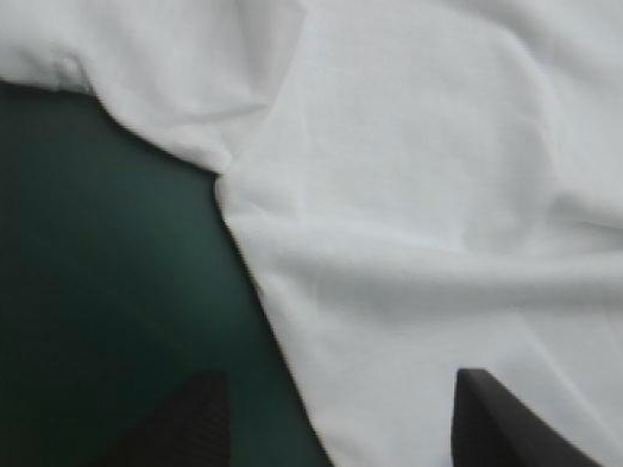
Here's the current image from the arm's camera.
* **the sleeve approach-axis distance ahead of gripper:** 85 mm
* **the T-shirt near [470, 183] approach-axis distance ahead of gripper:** 104 mm
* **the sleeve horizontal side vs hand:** Left
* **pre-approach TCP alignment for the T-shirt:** Right by 46 mm and up by 22 mm
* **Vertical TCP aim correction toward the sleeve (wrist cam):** Up
